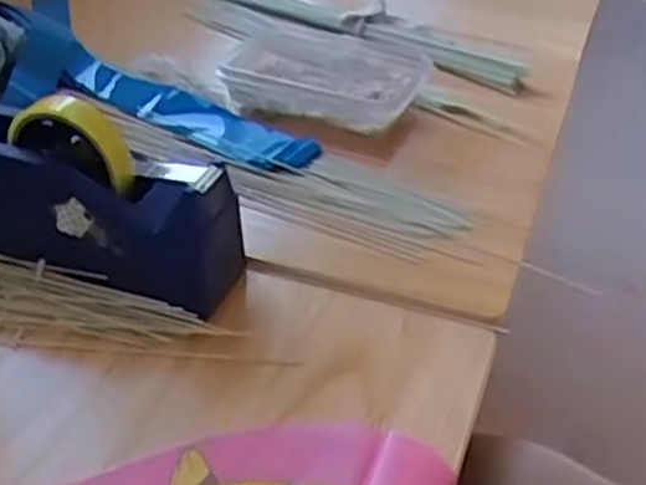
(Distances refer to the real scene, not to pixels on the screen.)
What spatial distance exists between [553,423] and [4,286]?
1.258 m

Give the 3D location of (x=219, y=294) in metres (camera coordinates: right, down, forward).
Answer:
(-0.073, 0.036, 0.610)

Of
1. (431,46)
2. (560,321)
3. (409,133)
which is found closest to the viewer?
(409,133)

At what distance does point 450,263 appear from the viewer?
25.53 inches

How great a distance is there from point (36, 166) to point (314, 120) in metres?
0.279

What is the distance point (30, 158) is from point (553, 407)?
1.262 m

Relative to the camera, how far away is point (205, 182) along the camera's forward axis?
1.880 feet

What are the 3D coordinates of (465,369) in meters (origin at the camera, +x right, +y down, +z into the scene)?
(0.096, 0.086, 0.587)

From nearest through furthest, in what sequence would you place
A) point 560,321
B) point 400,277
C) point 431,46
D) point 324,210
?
point 400,277 → point 324,210 → point 431,46 → point 560,321

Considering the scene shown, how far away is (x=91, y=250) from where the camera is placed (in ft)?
1.937

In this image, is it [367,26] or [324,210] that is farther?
[367,26]

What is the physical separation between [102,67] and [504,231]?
1.408 ft

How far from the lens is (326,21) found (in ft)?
3.113

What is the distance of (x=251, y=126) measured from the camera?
796mm

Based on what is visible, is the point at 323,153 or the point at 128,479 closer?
the point at 128,479

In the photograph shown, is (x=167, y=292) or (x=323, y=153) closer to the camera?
(x=167, y=292)

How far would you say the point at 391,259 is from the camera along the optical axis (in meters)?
0.653

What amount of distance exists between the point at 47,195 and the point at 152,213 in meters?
0.071

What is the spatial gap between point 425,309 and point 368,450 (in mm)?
133

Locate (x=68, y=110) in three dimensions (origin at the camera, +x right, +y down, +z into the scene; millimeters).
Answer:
(-165, -86, 567)

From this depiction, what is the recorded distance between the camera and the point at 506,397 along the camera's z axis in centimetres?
157.2

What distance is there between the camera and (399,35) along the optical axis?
0.897 meters

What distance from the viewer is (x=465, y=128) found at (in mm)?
809
